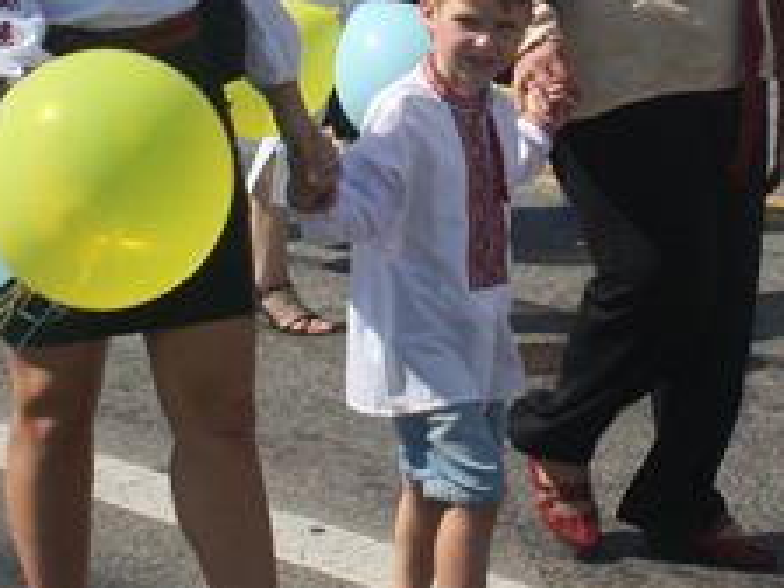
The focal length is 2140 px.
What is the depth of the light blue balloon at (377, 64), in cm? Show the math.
Opposite edges: (419, 6), (338, 99)
Actual span ≈ 24.7 cm
Span in pixels = sqrt((419 - 338)^2 + (99 - 6)^2) = 123 px
Depth = focal length * actual span / span in pixels = 2140 * 24.7 / 123 = 429.7 cm
